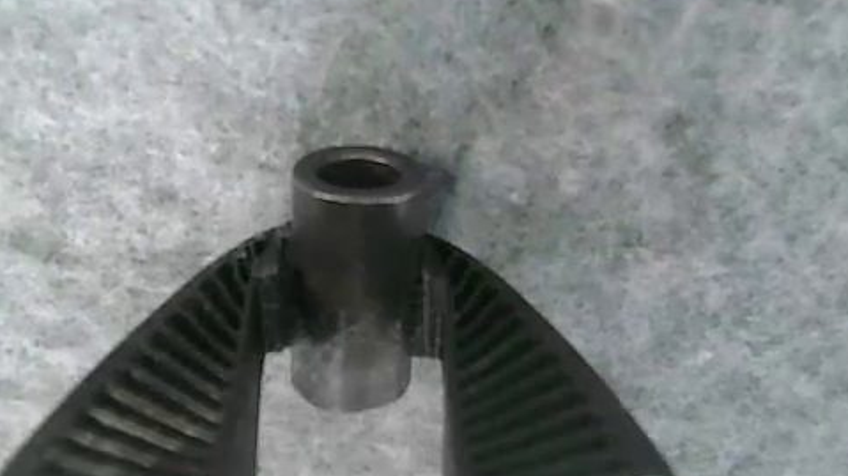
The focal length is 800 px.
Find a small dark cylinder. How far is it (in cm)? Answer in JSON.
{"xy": [363, 200], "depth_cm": 10.2}
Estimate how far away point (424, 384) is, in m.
0.132
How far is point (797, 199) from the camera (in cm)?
12.0
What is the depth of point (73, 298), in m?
0.128
